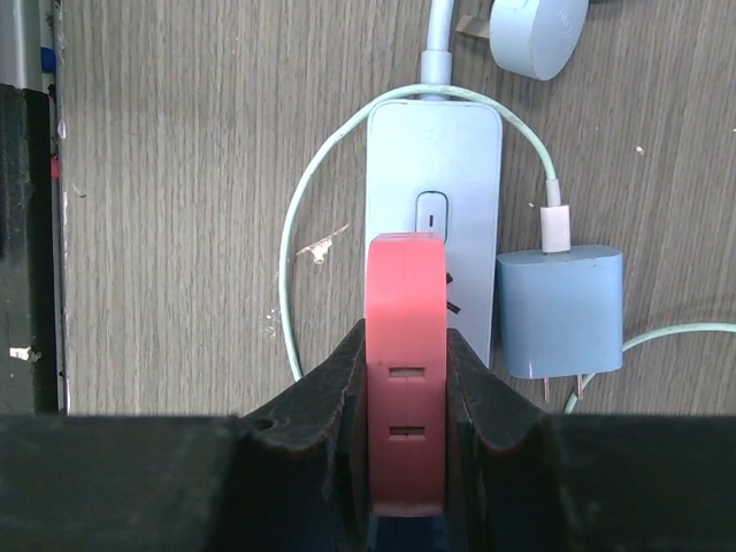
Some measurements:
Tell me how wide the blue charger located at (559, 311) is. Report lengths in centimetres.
4 centimetres

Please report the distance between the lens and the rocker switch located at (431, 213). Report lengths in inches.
6 inches

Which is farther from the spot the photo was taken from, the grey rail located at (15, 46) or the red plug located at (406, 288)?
The grey rail

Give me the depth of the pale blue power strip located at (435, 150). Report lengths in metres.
0.16 metres

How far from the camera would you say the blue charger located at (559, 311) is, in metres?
0.17 metres

